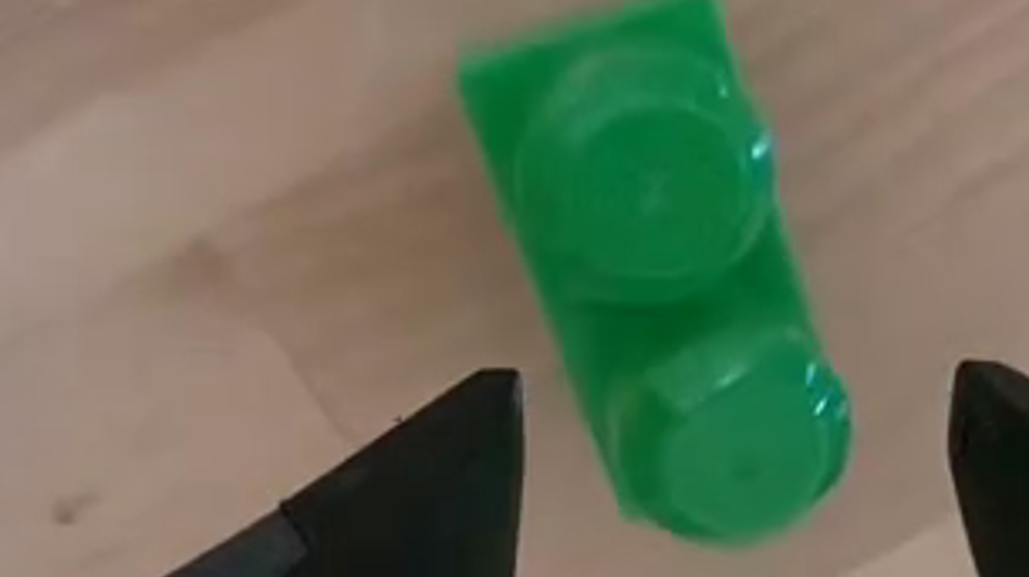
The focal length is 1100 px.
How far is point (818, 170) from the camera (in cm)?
15.6
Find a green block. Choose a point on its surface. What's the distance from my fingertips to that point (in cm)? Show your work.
Where the fingertips would meet: at (727, 422), depth ≈ 11.0 cm
Green block: at (629, 150), depth ≈ 11.3 cm
Forward = object depth - fingertip depth = 11.3 - 11.0 = 0.3 cm
Right of the fingertips ≈ -1.0 cm
Down from the fingertips ≈ -2.7 cm
Total distance = √(forward² + right² + down²) = √(0.3² + (-1.0)² + (-2.7)²) = 2.9 cm
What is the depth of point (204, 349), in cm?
14.9
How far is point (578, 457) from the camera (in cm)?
16.3
